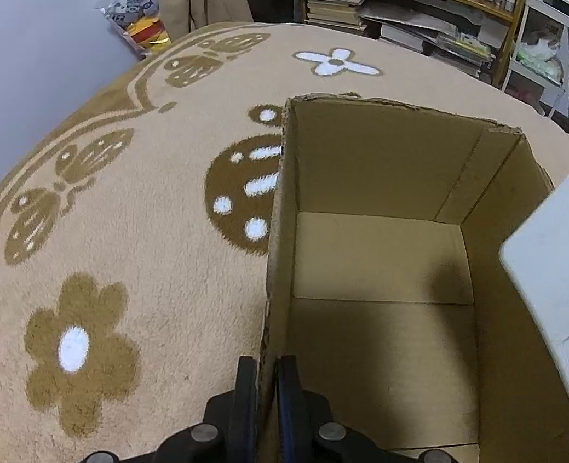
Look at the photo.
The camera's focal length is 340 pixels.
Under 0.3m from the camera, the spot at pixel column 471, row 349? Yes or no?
yes
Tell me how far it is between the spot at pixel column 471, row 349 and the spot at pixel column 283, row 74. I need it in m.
Approximately 0.350m.
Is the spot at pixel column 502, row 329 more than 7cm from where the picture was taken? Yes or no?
yes
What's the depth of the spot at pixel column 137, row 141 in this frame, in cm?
33.1cm.
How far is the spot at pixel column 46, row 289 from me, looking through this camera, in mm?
Close to 236mm.
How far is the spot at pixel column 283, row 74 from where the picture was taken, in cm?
Estimated at 38.1cm.
